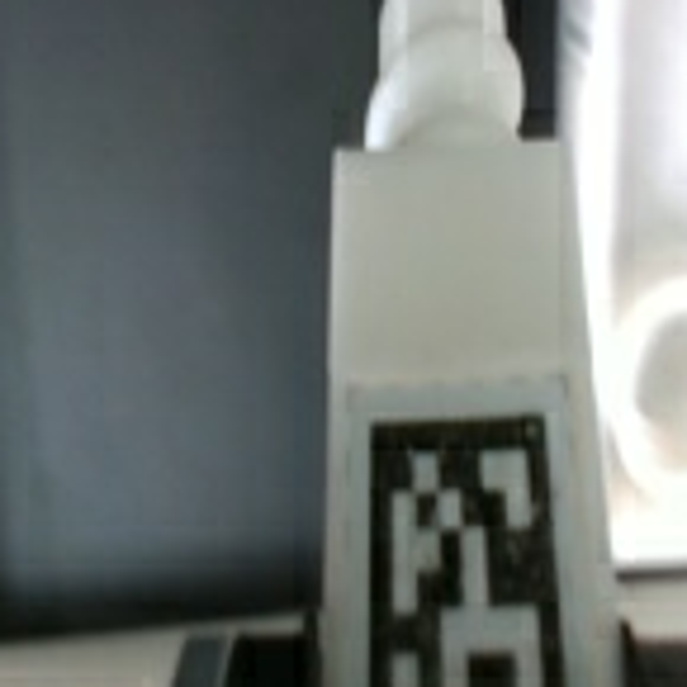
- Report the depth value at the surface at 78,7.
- 203 mm
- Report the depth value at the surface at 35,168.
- 212 mm
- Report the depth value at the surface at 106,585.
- 233 mm
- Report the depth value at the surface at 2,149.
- 212 mm
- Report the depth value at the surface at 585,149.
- 189 mm
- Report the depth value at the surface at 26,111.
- 209 mm
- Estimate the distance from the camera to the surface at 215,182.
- 206 mm
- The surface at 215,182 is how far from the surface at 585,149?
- 99 mm
